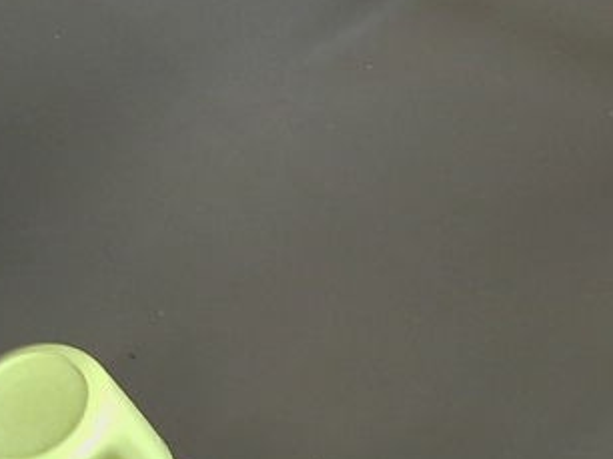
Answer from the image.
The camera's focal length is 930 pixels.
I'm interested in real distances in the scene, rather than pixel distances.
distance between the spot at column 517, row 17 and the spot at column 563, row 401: 338 mm
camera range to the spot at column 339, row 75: 686 mm
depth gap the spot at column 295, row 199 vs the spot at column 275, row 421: 109 mm
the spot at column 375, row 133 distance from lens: 644 mm
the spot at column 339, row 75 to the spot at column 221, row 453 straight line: 315 mm
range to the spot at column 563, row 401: 502 mm
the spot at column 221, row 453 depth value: 484 mm
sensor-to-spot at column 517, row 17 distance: 724 mm
